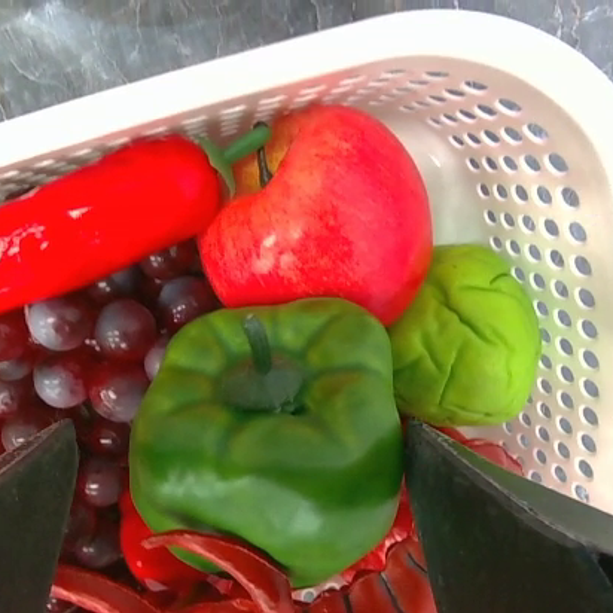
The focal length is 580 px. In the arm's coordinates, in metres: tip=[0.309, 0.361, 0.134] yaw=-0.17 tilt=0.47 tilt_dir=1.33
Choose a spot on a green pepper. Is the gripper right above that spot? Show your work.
Green pepper: pixel (267, 438)
Going straight down, the gripper lands at: (238, 439)
Error right in the picture ≈ 0.006 m
Error up in the picture ≈ 0.006 m
Picture right, in the arm's axes = (cos(yaw), sin(yaw)) = (cos(-0.17), sin(-0.17)) = (0.986, -0.169)
Picture up, in the arm's axes = (-sin(yaw), cos(yaw)) = (0.169, 0.986)
Move = error right × picture right + error up × picture up = 0.006 × (0.986, -0.169) + 0.006 × (0.169, 0.986) = (0.007, 0.005) m
Goal = tip + move = (0.309, 0.361) + (0.007, 0.005) = (0.316, 0.366) m
Length of the move = √(0.007² + 0.005²) = 0.009 m
Lined up (within 0.02 m)? 0.009 < 0.02, so yes
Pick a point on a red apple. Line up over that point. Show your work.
Red apple: pixel (335, 226)
Going straight down, the gripper lands at: (238, 439)
Error right in the picture ≈ 0.030 m
Error up in the picture ≈ 0.047 m
Picture right, in the arm's axes = (cos(yaw), sin(yaw)) = (cos(-0.17), sin(-0.17)) = (0.986, -0.169)
Picture up, in the arm's axes = (-sin(yaw), cos(yaw)) = (0.169, 0.986)
Move = error right × picture right + error up × picture up = 0.030 × (0.986, -0.169) + 0.047 × (0.169, 0.986) = (0.038, 0.041) m
Goal = tip + move = (0.309, 0.361) + (0.038, 0.041) = (0.347, 0.402) m
Length of the move = √(0.038² + 0.041²) = 0.056 m
Lined up before the move (within 0.02 m)? 0.056 ≥ 0.02, so no
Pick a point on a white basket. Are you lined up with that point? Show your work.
White basket: pixel (531, 149)
Going straight down, the gripper lands at: (238, 439)
Error right in the picture ≈ 0.092 m
Error up in the picture ≈ 0.068 m
Picture right, in the arm's axes = (cos(yaw), sin(yaw)) = (cos(-0.17), sin(-0.17)) = (0.986, -0.169)
Picture up, in the arm's axes = (-sin(yaw), cos(yaw)) = (0.169, 0.986)
Move = error right × picture right + error up × picture up = 0.092 × (0.986, -0.169) + 0.068 × (0.169, 0.986) = (0.102, 0.052) m
Goal = tip + move = (0.309, 0.361) + (0.102, 0.052) = (0.411, 0.413) m
Length of the move = √(0.102² + 0.052²) = 0.114 m
Lined up (within 0.02 m)? 0.114 ≥ 0.02, so no
